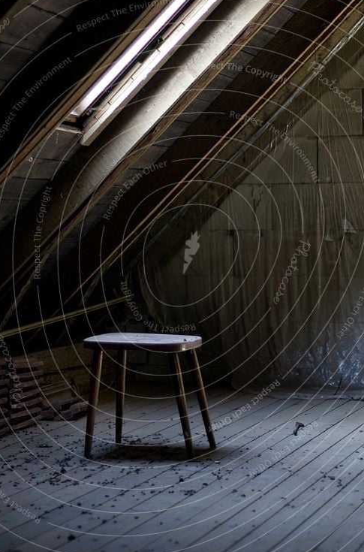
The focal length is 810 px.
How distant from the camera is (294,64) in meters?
3.94

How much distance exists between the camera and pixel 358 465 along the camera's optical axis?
121 inches

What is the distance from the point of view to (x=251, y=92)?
373cm

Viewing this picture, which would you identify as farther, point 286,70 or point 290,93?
point 290,93

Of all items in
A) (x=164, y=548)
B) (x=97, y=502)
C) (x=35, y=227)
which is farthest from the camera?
(x=35, y=227)

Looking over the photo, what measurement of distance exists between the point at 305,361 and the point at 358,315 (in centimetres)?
39

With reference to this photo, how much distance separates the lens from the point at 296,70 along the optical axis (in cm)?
422

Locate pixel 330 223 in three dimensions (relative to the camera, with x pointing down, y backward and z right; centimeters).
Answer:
(-29, -443, 82)

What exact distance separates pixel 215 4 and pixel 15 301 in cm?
156

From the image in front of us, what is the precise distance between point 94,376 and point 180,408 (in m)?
0.36

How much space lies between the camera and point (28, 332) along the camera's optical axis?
4131mm

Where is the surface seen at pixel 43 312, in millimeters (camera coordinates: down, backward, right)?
(187, -4196, -720)

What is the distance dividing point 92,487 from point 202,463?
0.48 meters

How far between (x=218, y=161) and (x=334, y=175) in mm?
642

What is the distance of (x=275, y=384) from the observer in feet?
14.8

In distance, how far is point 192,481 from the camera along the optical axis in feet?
9.50

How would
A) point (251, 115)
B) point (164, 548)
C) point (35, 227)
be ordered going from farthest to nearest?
point (251, 115)
point (35, 227)
point (164, 548)

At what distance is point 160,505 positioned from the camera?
264 centimetres

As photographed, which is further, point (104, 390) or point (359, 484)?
point (104, 390)

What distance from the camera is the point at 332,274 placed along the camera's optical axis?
444cm

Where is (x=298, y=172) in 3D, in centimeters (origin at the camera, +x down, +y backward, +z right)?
(-57, -446, 64)

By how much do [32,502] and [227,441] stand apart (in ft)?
3.40
